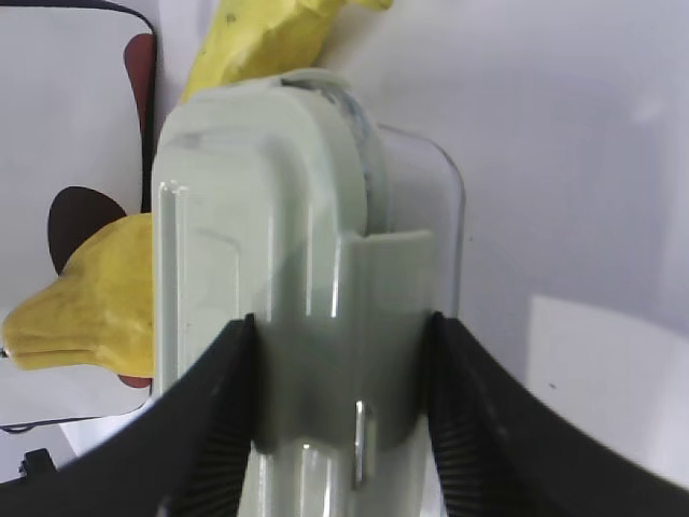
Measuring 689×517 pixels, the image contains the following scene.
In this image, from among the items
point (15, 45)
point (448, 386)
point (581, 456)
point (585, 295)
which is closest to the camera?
point (581, 456)

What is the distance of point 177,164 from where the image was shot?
138 millimetres

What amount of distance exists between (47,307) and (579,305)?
197 millimetres

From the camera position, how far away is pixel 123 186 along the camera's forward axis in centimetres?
30.9

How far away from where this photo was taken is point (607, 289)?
0.126 m

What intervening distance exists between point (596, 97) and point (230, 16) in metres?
0.123

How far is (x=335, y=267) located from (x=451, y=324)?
0.100ft

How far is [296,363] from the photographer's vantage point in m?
0.102

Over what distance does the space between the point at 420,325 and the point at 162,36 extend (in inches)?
10.55

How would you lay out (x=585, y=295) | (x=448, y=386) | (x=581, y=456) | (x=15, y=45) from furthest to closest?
1. (x=15, y=45)
2. (x=585, y=295)
3. (x=448, y=386)
4. (x=581, y=456)

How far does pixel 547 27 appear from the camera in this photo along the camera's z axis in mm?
136

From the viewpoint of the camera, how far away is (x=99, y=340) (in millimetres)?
219

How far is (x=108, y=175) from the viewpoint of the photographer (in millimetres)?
304

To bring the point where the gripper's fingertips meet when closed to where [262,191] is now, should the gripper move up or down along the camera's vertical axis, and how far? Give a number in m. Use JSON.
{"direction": "up", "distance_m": 0.035}

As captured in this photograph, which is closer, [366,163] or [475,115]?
[366,163]

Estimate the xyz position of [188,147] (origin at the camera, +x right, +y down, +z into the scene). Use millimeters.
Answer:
(-40, -23, 134)

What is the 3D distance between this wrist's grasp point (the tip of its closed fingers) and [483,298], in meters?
0.051

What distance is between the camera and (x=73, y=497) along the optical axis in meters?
0.058

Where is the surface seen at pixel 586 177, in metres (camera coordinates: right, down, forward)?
(0.058, -0.015, 0.129)

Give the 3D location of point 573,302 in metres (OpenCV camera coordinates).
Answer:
(0.056, 0.016, 0.132)

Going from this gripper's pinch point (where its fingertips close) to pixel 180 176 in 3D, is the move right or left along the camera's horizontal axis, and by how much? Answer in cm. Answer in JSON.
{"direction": "left", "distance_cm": 4.2}

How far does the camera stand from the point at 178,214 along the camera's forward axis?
0.139 metres

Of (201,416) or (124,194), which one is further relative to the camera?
(124,194)

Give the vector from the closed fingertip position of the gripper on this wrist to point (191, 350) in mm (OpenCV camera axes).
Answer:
(-39, 3, 16)

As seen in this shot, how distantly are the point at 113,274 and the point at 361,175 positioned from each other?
6.02 inches

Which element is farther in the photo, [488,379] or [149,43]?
[149,43]

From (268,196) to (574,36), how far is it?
0.087 metres
